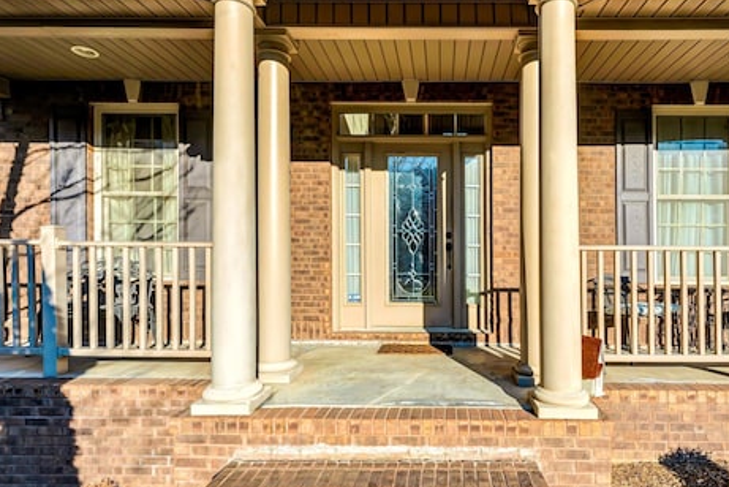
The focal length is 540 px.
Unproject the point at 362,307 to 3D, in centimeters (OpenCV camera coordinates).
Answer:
(-1, 66, 553)

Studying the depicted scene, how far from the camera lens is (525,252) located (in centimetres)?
373

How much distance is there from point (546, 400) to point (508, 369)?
115 cm

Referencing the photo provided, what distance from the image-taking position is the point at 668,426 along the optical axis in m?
3.37

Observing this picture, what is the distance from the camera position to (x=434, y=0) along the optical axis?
3800mm

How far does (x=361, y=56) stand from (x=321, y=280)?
6.96 ft

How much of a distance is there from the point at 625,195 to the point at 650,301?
1.89 metres

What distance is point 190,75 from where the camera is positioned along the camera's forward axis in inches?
207

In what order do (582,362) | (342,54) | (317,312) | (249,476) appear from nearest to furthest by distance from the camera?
(249,476), (582,362), (342,54), (317,312)

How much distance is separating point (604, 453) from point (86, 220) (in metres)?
5.03

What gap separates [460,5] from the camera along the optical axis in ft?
12.5

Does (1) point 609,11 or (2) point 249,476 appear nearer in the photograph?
(2) point 249,476

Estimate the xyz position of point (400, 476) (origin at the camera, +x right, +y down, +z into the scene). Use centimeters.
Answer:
(19, 119, 267)

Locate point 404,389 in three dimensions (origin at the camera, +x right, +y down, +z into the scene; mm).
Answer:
(263, 962, 3485)

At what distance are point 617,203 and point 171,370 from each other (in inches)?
170

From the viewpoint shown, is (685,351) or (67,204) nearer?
(685,351)

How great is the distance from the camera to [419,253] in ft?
18.2

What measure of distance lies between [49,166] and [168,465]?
352 centimetres

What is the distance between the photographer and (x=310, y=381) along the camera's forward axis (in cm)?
375

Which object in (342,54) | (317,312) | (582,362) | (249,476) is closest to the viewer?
(249,476)

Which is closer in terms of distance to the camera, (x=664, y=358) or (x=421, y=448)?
(x=421, y=448)

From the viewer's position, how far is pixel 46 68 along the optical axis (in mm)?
5180

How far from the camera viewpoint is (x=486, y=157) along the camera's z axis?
5493 millimetres
